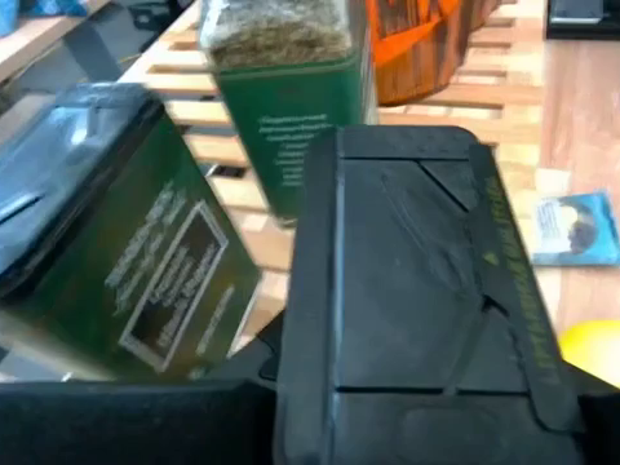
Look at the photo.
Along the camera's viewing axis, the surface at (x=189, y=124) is 24.8 centimeters out.
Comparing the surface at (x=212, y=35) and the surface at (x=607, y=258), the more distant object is the surface at (x=607, y=258).
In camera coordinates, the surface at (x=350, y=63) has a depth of 11.4 centimeters.
